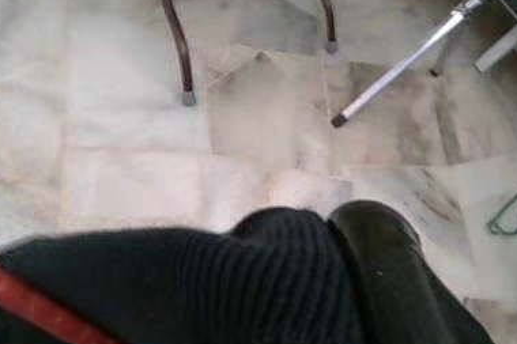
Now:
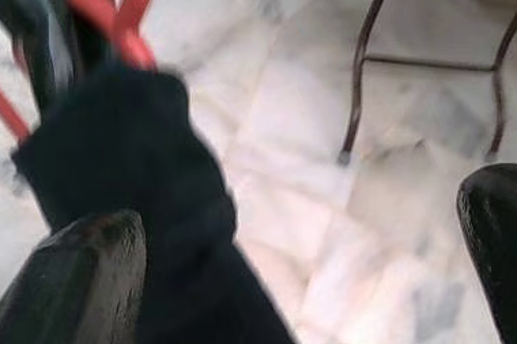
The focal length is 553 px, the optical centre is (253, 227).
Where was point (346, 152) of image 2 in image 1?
[188, 92]
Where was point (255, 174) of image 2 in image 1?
[101, 150]
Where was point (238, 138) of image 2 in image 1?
[69, 116]
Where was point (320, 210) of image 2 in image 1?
[185, 160]
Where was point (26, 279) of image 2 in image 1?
on the gripper
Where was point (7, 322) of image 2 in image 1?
on the gripper
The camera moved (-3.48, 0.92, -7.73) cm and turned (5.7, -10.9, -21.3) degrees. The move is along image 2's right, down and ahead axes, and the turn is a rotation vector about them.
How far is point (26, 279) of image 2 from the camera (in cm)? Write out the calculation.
In image 1: it moves with the camera, so can't triangulate
Depth ≈ 6.8 cm
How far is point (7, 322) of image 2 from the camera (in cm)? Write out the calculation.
In image 1: it moves with the camera, so can't triangulate
Depth ≈ 6.2 cm
